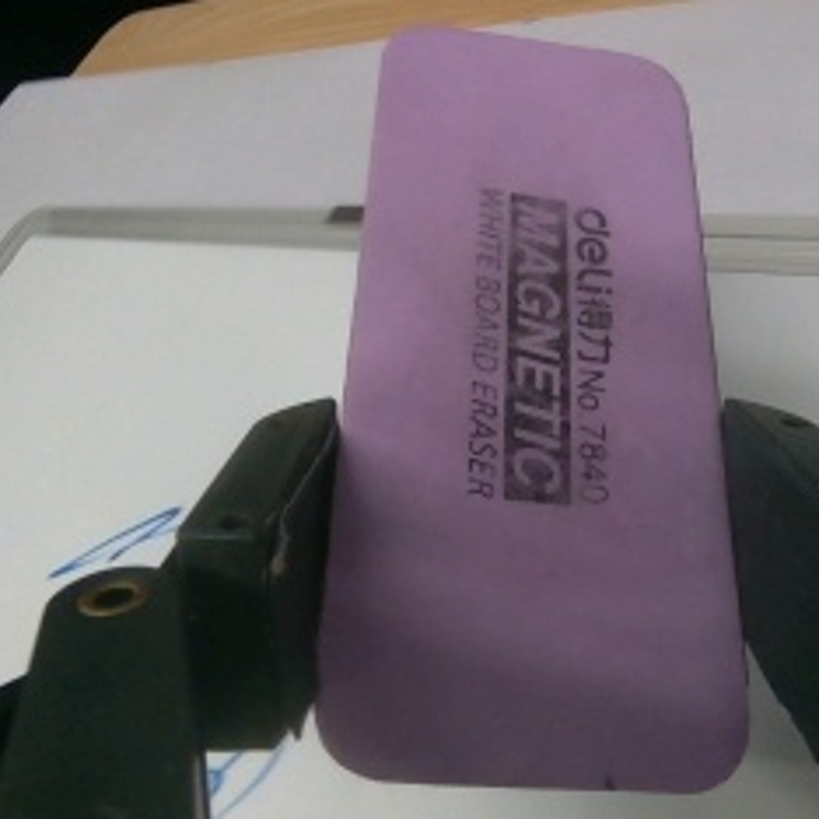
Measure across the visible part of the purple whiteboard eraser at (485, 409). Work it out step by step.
Actual span ≈ 4.6 cm
Edges: (344, 409), (719, 409)
Apparent span = 719 − 344 = 375 px
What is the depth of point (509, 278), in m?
0.098
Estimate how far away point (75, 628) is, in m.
0.062
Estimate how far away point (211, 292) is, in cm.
28.1
